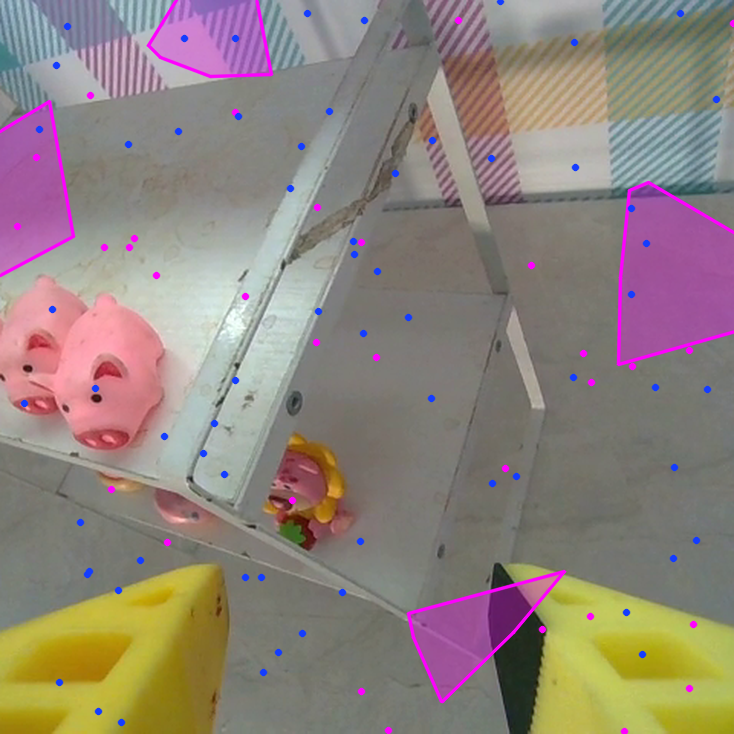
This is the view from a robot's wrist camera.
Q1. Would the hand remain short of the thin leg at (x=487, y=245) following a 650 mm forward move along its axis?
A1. no

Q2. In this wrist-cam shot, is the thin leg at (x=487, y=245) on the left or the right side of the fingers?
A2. right

